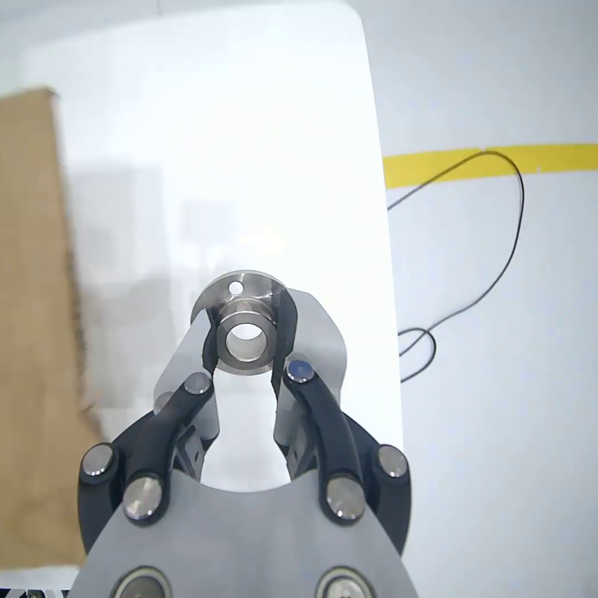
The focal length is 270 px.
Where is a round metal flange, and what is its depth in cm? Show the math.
Location: (238, 298)
Edge pixels: (227, 371), (243, 270)
Apparent size = √((243 - 227)² + (371 - 270)²) = 102 px
Physical size ≈ 5.1 cm
Distance = focal length · physical size / apparent size = 270 · 5.1 / 102 = 13.5 cm
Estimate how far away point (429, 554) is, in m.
0.900
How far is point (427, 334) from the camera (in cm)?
88.0
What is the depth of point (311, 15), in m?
0.248
